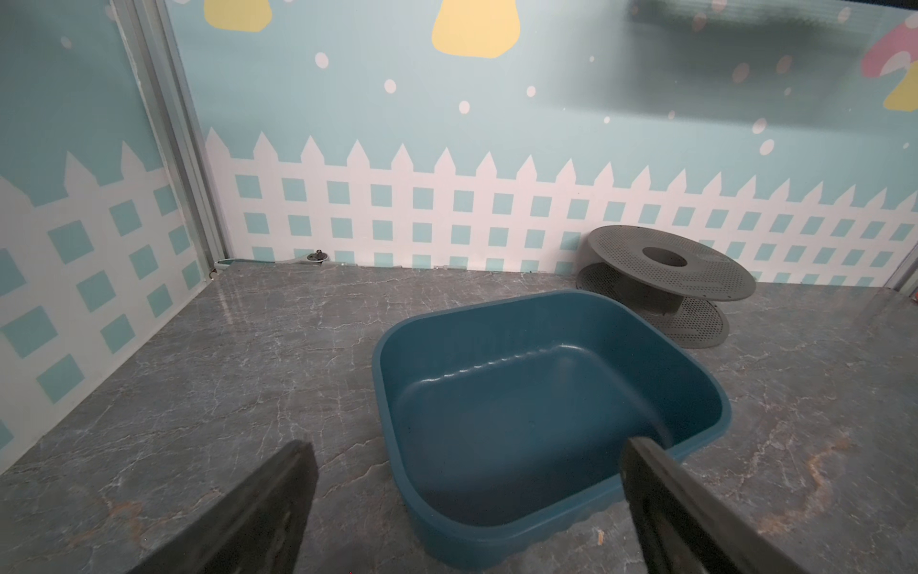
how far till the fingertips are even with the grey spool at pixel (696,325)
28.1 cm
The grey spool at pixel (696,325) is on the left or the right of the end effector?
right
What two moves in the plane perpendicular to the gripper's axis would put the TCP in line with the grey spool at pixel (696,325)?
30.1 cm right; 15.1 cm down
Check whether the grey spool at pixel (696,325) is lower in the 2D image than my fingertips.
no
